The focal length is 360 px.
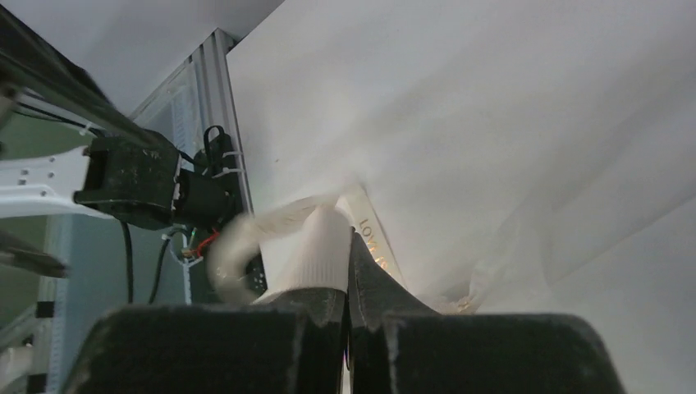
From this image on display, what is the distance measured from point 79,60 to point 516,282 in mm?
666

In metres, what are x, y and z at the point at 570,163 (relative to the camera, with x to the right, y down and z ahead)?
(0.155, -0.024, 0.248)

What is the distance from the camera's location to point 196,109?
0.536 metres

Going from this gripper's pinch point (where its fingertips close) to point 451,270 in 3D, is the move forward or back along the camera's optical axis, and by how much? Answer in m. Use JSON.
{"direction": "forward", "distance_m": 0.126}

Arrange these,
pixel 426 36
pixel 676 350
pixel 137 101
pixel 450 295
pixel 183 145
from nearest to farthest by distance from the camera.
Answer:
pixel 676 350 → pixel 450 295 → pixel 426 36 → pixel 183 145 → pixel 137 101

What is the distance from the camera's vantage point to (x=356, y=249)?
121mm

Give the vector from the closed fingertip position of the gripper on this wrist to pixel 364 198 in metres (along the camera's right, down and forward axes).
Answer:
(0.014, -0.016, 0.188)

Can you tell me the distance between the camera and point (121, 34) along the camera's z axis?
527 mm

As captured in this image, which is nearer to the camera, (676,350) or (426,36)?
(676,350)

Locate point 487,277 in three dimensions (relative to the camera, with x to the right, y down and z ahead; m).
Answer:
(0.101, 0.059, 0.260)

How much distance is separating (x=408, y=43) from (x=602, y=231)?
24.0 cm

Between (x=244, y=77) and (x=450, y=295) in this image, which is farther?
(x=244, y=77)

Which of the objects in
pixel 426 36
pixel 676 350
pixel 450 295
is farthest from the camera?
pixel 426 36

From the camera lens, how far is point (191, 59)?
584mm

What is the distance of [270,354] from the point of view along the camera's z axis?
30mm

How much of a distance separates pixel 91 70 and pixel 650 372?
0.750 m

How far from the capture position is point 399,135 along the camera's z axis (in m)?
0.332

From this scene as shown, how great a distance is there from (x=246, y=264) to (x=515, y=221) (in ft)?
0.911

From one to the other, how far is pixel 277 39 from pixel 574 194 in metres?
0.403

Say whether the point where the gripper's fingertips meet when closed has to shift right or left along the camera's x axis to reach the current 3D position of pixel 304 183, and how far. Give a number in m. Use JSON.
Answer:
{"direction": "left", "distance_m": 0.048}

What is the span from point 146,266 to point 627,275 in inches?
21.55

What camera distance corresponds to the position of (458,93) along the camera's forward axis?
30.9 centimetres

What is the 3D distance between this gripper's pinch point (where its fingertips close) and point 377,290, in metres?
0.065

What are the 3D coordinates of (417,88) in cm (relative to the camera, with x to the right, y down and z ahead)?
(6.3, -10.3, 33.4)

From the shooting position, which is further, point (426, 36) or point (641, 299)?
point (426, 36)

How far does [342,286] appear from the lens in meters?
0.089

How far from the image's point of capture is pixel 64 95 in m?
0.148
